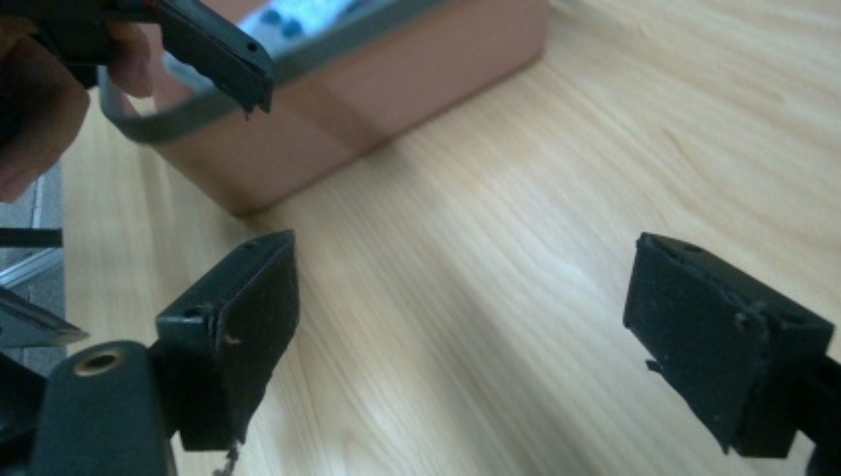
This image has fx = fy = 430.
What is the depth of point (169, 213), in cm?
29.0
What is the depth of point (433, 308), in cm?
21.1
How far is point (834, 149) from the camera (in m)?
0.210
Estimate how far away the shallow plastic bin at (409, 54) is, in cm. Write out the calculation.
Physical size ≈ 23.5 cm
Edges: (157, 148), (539, 51)
Size in the image = √((539 - 157)² + (148 - 51)²) = 394 px
Depth = focal length × physical size / size in the image = 430 × 23.5 / 394 = 25.6 cm
